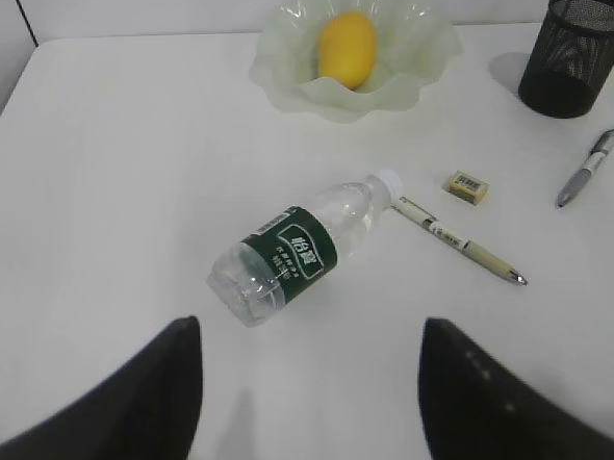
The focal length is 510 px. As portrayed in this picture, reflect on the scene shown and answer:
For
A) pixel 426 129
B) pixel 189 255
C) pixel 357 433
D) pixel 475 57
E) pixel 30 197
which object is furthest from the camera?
pixel 475 57

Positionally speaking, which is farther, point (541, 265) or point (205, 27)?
point (205, 27)

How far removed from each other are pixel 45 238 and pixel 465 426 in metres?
0.432

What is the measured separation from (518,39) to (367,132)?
0.271m

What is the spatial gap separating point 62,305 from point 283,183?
0.215 m

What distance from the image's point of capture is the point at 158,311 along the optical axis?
39.7 centimetres

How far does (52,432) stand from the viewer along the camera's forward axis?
0.239 feet

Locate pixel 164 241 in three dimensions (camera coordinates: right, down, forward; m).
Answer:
(-0.123, 0.010, 0.441)

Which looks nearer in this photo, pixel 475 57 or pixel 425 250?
pixel 425 250

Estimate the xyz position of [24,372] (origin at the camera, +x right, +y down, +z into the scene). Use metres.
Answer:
(-0.201, 0.101, 0.366)

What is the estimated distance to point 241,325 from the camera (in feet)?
1.288

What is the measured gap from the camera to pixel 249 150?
0.515 meters

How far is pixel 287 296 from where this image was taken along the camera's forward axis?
1.214 ft

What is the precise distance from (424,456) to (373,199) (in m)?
0.220

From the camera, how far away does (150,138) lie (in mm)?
526

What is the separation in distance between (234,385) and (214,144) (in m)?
0.258

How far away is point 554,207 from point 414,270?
0.496 ft

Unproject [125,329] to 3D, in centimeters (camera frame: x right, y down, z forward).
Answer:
(-13.7, 7.5, 38.8)

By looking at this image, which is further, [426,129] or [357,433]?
[426,129]

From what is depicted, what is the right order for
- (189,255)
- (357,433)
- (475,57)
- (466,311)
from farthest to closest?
1. (475,57)
2. (189,255)
3. (466,311)
4. (357,433)

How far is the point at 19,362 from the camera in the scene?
37.0 centimetres

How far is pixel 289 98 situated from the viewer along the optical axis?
0.572 meters

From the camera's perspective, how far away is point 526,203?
0.472 metres
